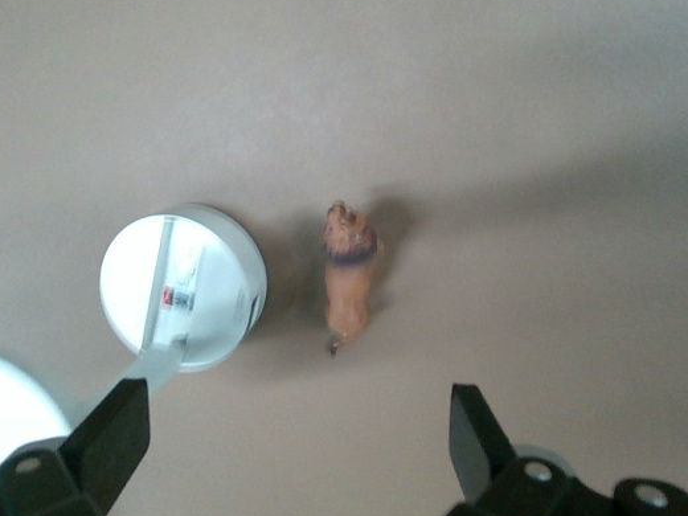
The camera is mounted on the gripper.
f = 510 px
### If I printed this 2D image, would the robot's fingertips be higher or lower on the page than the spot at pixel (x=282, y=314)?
Lower

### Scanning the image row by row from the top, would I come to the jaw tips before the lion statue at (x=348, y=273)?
No

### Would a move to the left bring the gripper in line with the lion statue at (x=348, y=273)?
No

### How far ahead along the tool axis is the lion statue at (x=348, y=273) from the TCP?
5.7in

